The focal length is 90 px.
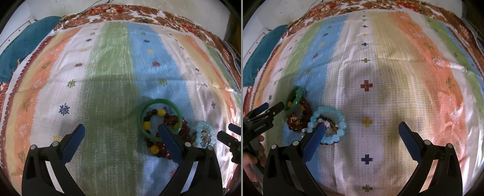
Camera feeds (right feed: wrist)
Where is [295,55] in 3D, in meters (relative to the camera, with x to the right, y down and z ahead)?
(-0.246, -0.154, 0.243)

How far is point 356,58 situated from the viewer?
0.181 m

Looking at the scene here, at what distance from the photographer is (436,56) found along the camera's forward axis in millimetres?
166

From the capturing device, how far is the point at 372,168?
0.106 metres

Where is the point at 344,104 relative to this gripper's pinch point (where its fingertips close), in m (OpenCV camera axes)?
(-0.031, -0.027, 0.021)

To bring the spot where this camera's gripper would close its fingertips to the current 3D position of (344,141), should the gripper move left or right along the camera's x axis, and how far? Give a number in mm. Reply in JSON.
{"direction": "left", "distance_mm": 29}

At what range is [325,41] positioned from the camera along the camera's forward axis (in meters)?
0.235

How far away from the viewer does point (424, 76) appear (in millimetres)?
147

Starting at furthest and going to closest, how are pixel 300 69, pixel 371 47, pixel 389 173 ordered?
pixel 300 69 → pixel 371 47 → pixel 389 173

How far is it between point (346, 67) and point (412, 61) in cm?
13.7

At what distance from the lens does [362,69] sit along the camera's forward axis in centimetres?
16.7

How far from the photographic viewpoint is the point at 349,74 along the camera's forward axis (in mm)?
168

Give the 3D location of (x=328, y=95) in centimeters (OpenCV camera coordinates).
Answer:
(-6.3, -0.5, 16.0)

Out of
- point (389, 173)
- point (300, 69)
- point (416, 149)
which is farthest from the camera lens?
point (300, 69)

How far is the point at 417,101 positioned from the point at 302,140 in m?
0.164

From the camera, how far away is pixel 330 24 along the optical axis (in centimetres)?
28.6

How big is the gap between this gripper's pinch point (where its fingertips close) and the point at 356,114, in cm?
2.0

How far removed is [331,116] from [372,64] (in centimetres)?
12.0

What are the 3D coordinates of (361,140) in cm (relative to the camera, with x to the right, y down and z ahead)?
(-0.2, 6.1, 12.6)

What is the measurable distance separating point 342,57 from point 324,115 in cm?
13.0

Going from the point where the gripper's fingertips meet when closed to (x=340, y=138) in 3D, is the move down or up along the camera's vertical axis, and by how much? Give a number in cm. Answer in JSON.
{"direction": "down", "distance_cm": 2.5}

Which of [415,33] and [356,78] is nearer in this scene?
[356,78]

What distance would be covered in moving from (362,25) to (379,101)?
26.7 centimetres

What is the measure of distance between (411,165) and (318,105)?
18.7 centimetres

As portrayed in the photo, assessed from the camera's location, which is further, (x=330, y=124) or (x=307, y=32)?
(x=307, y=32)

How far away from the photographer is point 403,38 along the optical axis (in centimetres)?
19.4
